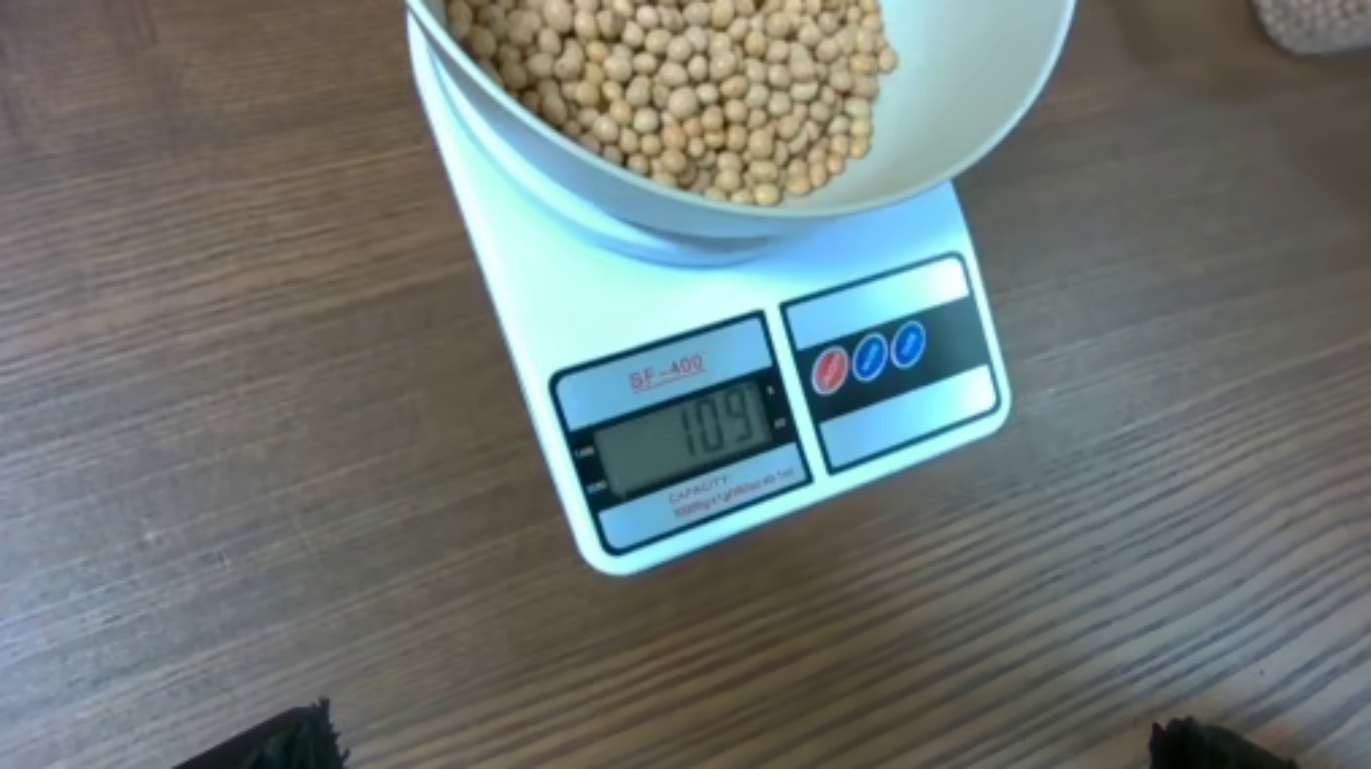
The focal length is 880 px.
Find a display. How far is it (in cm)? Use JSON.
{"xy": [697, 433], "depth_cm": 26.2}
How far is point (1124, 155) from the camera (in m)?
0.336
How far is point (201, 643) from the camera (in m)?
0.232
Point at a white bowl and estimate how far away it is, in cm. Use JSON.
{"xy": [978, 17], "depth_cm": 23.4}
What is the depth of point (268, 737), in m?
0.083
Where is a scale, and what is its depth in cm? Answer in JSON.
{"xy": [762, 371], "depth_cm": 26.5}
